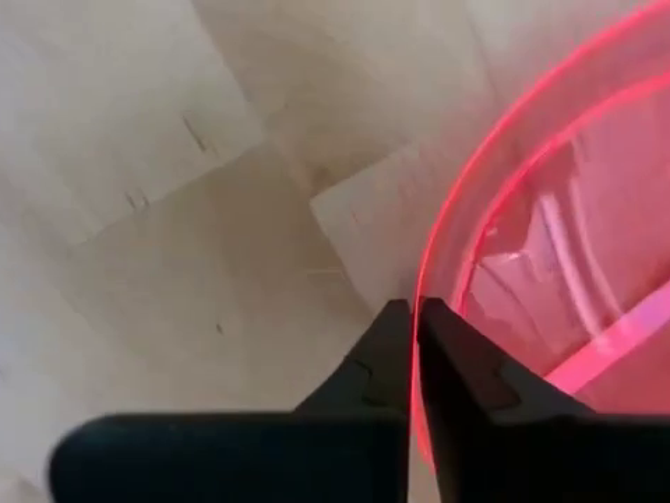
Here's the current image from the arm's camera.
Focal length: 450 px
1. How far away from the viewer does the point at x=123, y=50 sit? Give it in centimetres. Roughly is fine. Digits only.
9
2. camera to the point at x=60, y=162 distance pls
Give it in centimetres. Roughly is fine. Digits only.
9
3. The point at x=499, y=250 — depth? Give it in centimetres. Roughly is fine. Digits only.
11
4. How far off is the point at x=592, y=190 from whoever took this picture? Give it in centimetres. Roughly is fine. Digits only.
10
